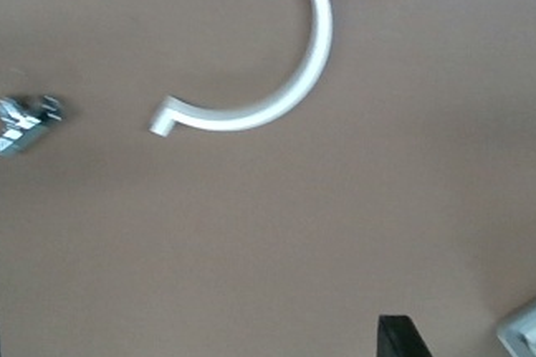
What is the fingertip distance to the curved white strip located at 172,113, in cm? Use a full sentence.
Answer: The curved white strip located at 172,113 sits 33.1 cm from the gripper's fingertips.
